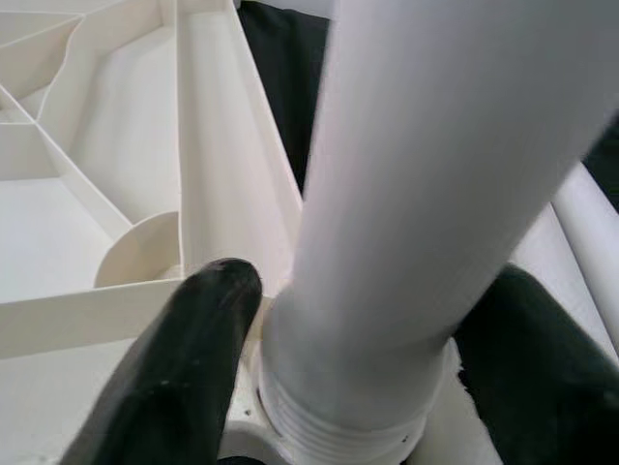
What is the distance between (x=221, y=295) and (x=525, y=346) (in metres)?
0.055

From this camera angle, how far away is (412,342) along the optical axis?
0.069 meters

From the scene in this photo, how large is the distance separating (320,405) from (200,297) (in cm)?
3.3

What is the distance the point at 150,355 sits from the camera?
0.199ft

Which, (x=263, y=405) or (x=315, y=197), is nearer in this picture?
(x=315, y=197)

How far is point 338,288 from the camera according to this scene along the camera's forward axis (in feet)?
0.200

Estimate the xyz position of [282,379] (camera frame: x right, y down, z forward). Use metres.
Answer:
(-0.006, 0.033, 0.085)

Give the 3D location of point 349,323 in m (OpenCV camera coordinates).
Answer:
(0.007, 0.016, 0.065)

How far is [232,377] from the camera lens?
7.1cm

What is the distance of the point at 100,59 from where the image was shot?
0.304m

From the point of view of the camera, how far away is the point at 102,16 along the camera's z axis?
313 millimetres

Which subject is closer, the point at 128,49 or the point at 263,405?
the point at 263,405

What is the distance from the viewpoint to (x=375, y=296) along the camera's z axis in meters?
0.059

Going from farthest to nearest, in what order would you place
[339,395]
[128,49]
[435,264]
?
[128,49], [339,395], [435,264]

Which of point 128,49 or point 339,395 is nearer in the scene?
point 339,395

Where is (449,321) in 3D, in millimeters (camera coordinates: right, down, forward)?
(25, 17, 69)

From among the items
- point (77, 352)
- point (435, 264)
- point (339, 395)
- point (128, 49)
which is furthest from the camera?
point (128, 49)

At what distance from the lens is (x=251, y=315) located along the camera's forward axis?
81mm

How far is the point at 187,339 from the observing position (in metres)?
0.063

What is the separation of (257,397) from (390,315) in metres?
0.052

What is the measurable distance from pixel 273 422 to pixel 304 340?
2.9cm

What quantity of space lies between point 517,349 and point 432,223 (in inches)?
1.32
